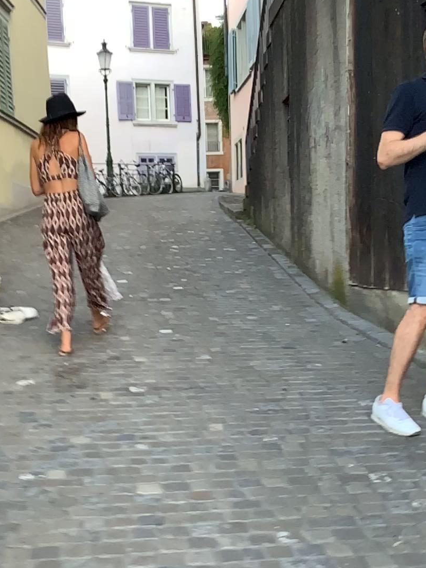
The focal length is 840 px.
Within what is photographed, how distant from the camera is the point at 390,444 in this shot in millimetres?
3761

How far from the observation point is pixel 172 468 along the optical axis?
3.45 m

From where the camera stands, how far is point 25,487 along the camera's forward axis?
3.23m

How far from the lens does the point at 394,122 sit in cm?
403

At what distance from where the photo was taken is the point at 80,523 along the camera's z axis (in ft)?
9.55

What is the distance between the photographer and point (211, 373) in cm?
478

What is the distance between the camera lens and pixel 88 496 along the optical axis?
3165 millimetres

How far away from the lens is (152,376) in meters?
4.68
